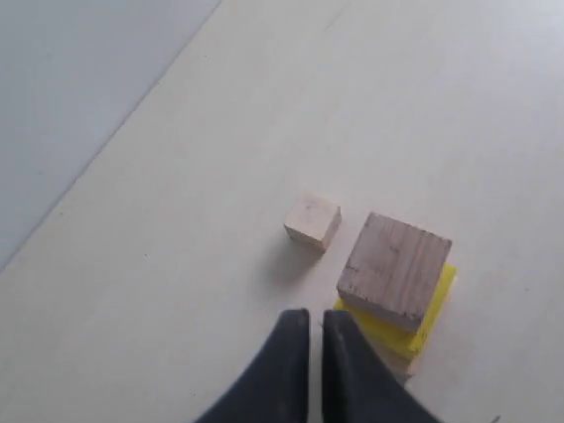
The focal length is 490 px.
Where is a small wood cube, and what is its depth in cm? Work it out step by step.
Position in the image: (311, 223)
Opposite edges: (291, 211), (336, 230)
Size in pixels = √((336 − 291)² + (230 − 211)²) = 49 px
Real size ≈ 4.6 cm
Distance = focal length × real size ÷ size in pixels = 490 × 4.6 ÷ 49 = 46.0 cm
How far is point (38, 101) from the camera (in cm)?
45.8
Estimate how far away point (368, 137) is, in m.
0.510
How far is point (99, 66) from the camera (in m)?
0.496
